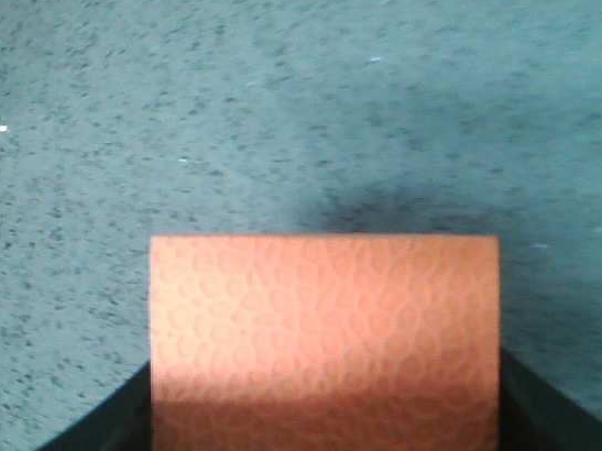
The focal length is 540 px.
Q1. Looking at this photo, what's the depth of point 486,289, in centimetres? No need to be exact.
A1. 9 cm

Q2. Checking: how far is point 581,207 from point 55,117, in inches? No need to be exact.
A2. 9 in

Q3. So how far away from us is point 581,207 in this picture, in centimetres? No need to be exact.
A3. 20 cm

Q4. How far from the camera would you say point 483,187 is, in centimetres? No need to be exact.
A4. 21 cm

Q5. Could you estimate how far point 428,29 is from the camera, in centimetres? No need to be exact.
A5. 22 cm

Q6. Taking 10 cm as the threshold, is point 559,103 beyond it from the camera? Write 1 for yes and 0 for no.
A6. 1

